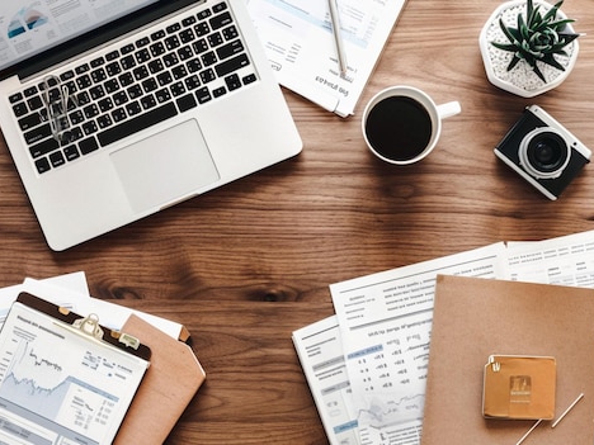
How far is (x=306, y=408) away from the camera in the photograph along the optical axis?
3.11 feet

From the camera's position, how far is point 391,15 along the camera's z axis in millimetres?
966

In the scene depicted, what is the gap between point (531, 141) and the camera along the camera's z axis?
0.93 metres

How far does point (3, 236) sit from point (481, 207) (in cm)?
60

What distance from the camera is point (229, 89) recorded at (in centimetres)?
93

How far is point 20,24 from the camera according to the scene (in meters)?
0.86

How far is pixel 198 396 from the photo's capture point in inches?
37.4

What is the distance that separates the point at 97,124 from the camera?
93cm

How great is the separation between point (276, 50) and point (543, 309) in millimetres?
468

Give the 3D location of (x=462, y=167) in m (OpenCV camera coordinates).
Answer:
(0.21, -0.07, 0.96)

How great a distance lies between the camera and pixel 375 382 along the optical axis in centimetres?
95

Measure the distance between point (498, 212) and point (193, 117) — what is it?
397mm

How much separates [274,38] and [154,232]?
0.96 feet

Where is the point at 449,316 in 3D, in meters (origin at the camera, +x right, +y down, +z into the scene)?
(0.19, 0.12, 0.94)

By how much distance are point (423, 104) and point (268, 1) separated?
244 millimetres

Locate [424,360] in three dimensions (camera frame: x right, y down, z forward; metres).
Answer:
(0.16, 0.17, 0.95)

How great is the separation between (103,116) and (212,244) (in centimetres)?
21

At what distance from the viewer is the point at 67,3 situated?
0.85m
